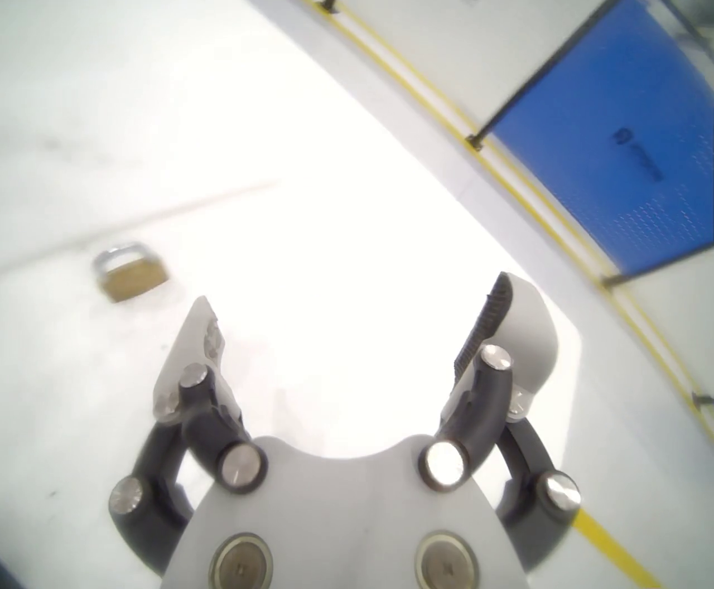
The point at <418, 293> is at a depth of 0.34 m.
From the camera's viewpoint, the closer of the point at <609, 84> and the point at <622, 334> is the point at <609, 84>.
distance from the point at <609, 84> to the point at <587, 38> is roughly 0.27 m
The distance between the lens and the point at <483, 223> is 1.52 m.
The depth of the point at <587, 38> is 1.24 m.
The segment joining the point at <483, 223> and the point at <418, 293> has a length of 1.40 m.
The point at <393, 50> has a depth from the camera of 1.82 m.
